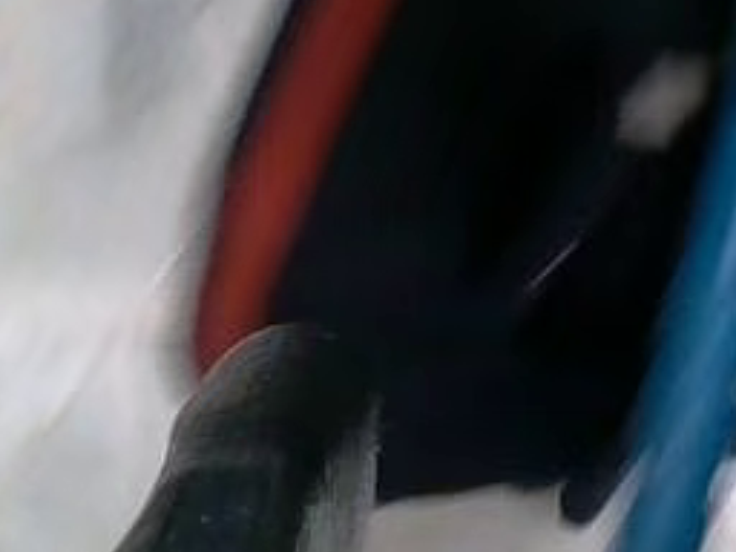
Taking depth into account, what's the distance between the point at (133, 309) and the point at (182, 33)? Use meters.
I get 0.20 m.

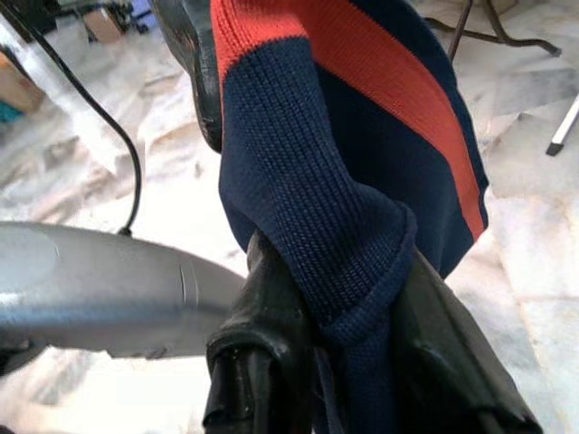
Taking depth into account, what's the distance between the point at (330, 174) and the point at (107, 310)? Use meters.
I get 0.24 m.

